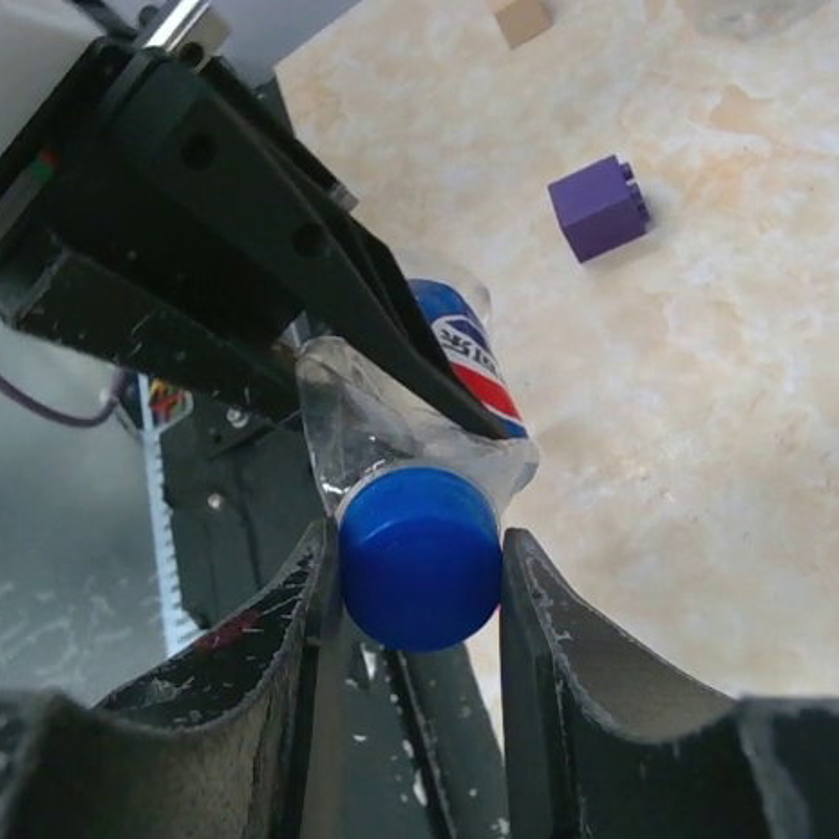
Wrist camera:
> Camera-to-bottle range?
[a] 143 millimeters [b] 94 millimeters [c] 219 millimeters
a
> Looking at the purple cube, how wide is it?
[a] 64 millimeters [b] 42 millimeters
b
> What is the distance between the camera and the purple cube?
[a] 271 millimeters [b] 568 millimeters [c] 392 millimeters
c
